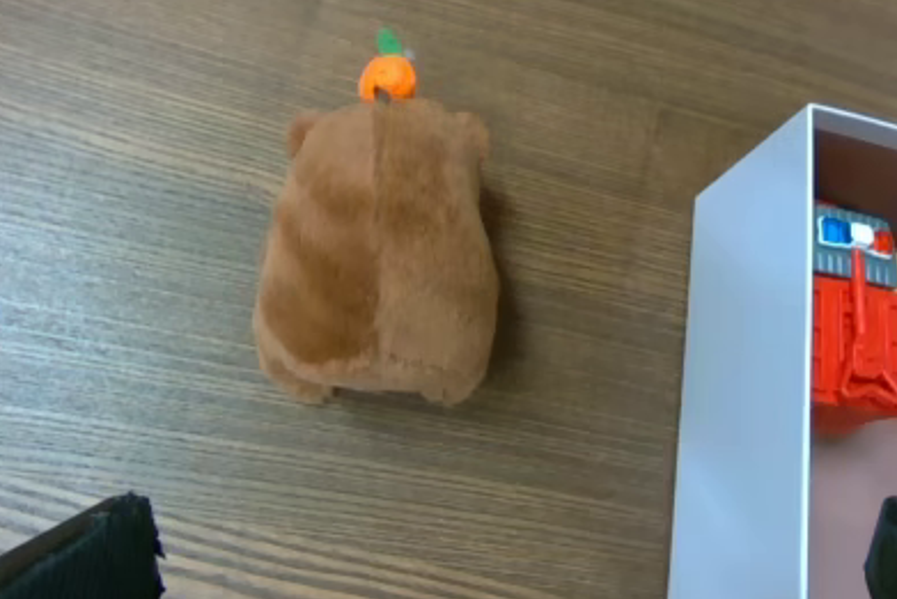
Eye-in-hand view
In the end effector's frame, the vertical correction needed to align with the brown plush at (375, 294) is 3 cm down.
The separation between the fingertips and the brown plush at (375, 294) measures 13 cm.
